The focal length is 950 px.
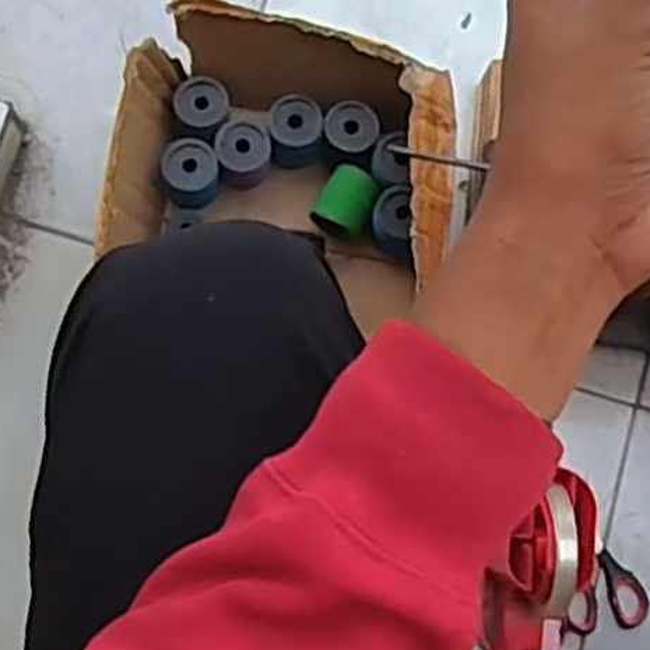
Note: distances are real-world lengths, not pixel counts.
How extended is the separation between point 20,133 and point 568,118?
61.3 cm

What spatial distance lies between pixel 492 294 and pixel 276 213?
0.524 meters

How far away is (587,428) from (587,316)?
0.501 metres

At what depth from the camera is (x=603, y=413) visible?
0.803 meters

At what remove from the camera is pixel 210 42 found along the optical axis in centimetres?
75.4

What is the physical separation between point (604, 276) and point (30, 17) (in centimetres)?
67.0

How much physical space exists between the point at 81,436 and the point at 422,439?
0.193 m

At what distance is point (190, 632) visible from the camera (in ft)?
1.003

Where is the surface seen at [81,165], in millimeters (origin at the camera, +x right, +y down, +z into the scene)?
(-210, -138, 815)

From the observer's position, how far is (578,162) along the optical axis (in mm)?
296

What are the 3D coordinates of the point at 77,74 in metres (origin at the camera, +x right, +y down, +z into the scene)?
(-0.218, -0.220, 0.831)

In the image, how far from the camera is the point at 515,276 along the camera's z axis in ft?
0.997

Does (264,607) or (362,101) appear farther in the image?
(362,101)

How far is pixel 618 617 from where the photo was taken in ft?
2.523

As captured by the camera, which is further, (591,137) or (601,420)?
(601,420)

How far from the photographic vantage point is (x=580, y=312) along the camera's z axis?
31.9 cm

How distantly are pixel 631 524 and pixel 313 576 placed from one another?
563 mm

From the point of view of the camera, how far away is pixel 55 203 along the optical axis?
2.647 ft

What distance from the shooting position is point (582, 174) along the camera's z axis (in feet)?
0.971

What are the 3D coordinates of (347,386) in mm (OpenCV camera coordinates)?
(7, 21, 324)

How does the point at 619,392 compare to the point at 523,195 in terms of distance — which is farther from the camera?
the point at 619,392
